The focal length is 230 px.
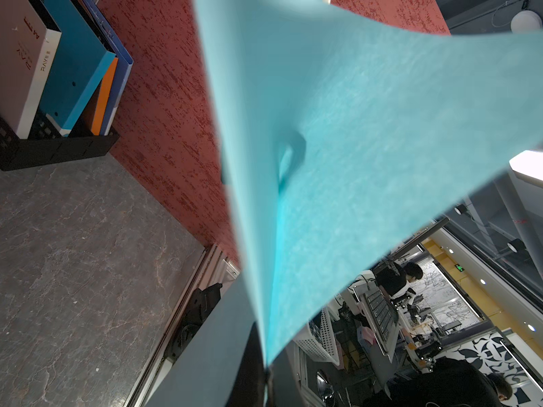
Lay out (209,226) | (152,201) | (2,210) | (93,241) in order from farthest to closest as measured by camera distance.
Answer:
(209,226), (152,201), (93,241), (2,210)

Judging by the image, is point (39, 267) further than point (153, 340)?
No

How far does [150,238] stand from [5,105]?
39.4 centimetres

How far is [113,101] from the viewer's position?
0.543m

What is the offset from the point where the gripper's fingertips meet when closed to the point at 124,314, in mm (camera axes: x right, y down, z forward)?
(-324, 181, 406)

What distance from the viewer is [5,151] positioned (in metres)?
0.445

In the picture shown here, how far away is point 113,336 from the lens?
18.22 inches

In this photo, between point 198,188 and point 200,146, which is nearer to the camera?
point 200,146

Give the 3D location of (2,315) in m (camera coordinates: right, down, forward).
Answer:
(-0.430, 0.167, 0.356)

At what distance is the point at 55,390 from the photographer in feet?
1.178

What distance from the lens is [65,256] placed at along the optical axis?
1.539 ft

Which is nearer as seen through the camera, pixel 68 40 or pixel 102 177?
pixel 68 40

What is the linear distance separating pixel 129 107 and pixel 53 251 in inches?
17.92

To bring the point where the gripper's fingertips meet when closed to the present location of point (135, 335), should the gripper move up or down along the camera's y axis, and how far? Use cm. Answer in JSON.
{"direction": "down", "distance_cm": 22.1}

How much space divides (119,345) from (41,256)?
0.738 ft

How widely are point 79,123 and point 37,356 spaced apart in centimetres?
48.5

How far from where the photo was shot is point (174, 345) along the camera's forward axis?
54.2 cm

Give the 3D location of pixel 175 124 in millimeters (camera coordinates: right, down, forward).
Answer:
(-306, -238, 725)

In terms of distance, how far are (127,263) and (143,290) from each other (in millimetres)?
77

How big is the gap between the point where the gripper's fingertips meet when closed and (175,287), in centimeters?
63.8

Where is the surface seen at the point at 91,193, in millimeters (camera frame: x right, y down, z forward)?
(-474, -24, 592)

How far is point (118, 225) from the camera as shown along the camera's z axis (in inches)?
23.82

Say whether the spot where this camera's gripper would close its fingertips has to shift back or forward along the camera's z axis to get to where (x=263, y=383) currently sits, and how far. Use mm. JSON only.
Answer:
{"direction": "back", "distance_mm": 32}

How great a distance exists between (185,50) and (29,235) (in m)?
0.562

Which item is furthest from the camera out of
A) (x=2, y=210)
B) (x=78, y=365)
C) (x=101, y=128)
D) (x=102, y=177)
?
(x=102, y=177)

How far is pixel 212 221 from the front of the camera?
85.4 centimetres

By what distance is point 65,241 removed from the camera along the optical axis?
484 millimetres
